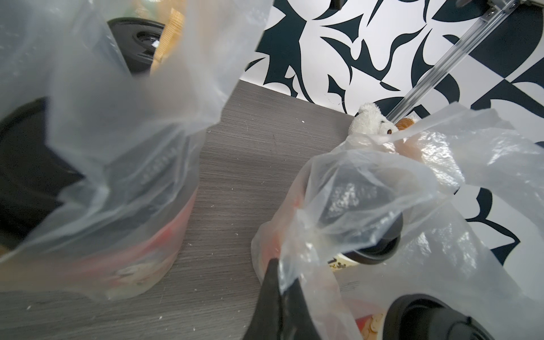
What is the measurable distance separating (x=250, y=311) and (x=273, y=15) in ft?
1.827

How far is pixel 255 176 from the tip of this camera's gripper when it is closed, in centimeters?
26.2

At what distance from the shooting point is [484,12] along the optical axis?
0.548 m

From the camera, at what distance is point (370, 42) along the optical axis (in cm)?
55.8

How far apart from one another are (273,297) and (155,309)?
202mm

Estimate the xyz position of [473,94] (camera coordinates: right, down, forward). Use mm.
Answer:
(590, -194, 572)

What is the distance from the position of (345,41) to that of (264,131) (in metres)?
0.354

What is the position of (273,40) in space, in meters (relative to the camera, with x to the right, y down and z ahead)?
(-0.009, -0.305, 0.503)

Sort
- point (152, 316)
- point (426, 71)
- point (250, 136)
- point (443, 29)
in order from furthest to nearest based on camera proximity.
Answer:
point (426, 71) → point (443, 29) → point (250, 136) → point (152, 316)

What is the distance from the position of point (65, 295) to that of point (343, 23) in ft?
2.228

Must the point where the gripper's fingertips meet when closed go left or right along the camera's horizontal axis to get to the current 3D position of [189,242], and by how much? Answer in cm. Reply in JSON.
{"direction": "left", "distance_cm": 11.3}

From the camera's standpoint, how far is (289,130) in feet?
1.610

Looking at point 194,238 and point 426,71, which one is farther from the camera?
point 426,71

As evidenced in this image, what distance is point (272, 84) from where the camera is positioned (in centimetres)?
59.1

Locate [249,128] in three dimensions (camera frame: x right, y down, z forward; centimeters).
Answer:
(-6.1, -7.4, 42.5)

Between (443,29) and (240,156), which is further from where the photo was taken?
(443,29)

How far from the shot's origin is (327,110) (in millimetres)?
647

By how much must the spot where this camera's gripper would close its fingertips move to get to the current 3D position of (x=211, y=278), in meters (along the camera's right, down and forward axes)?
(-0.081, 0.082, 0.138)

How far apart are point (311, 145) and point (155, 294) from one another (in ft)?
1.314

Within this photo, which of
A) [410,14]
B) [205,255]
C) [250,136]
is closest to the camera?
[205,255]

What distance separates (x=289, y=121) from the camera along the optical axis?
51.3 cm

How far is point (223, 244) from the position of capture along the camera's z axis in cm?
26.2

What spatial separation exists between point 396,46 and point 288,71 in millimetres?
340

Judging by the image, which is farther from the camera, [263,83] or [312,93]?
[312,93]

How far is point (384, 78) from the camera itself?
2.154ft

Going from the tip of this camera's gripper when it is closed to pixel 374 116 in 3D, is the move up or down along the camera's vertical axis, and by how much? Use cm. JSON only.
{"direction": "up", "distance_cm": 16.5}

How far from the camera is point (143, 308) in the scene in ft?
0.636
